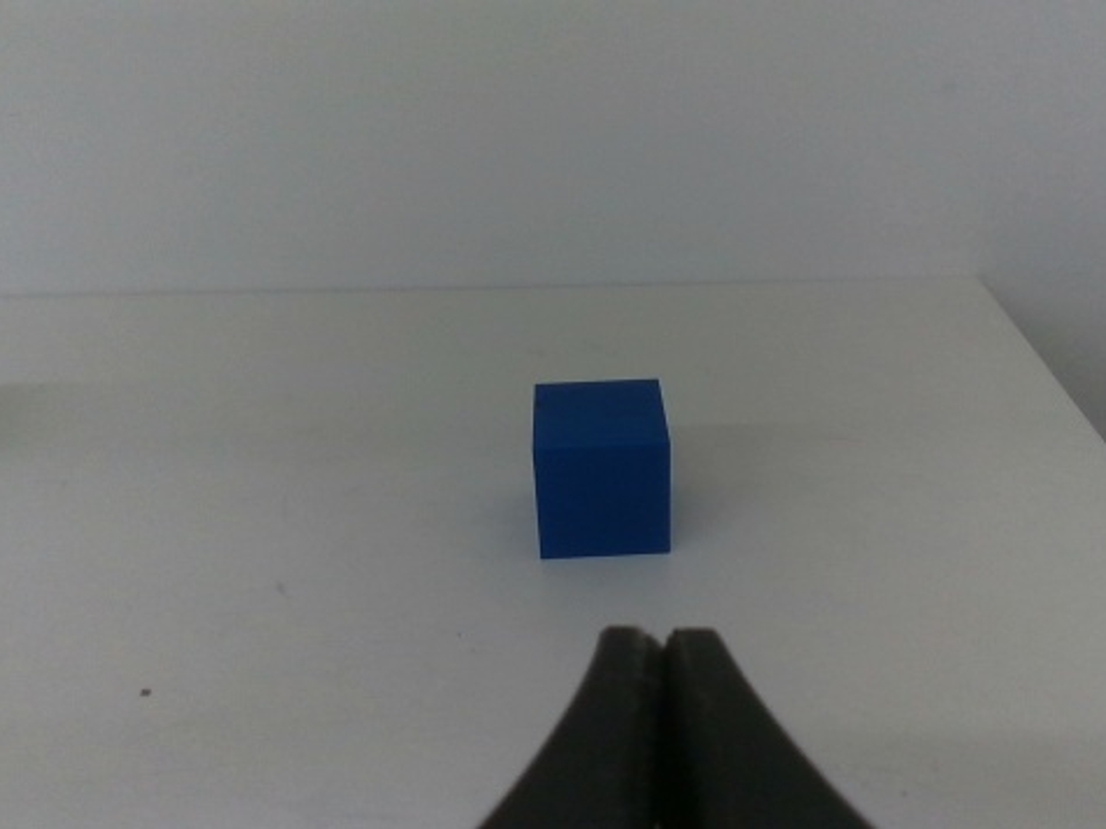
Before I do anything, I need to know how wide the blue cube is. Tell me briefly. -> To fit around the blue cube, the fingers should spread 4.9 cm.
